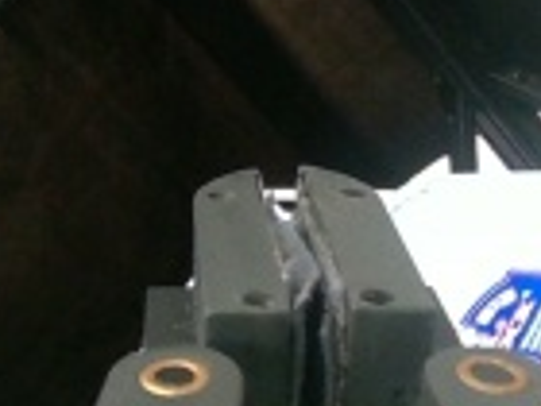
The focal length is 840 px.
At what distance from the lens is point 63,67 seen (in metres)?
1.257

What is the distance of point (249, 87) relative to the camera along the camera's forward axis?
145.3 centimetres

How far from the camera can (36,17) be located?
48.21 inches

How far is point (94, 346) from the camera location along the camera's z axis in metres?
1.317

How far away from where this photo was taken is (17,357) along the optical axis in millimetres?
1245

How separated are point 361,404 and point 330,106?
4.849 feet

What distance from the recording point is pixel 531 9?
4.596ft

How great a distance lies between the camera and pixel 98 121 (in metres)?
1.294

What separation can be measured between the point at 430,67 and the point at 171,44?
473mm

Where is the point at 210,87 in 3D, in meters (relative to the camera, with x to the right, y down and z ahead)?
(-0.103, -0.195, 1.408)

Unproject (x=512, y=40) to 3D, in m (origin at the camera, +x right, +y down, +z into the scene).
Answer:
(0.413, -0.280, 1.478)

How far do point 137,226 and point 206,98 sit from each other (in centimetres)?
24.6

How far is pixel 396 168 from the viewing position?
5.389ft

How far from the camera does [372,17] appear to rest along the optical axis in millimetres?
1577

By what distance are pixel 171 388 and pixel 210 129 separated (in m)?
1.350

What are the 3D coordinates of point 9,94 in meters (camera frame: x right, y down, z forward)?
(-0.386, -0.160, 1.209)
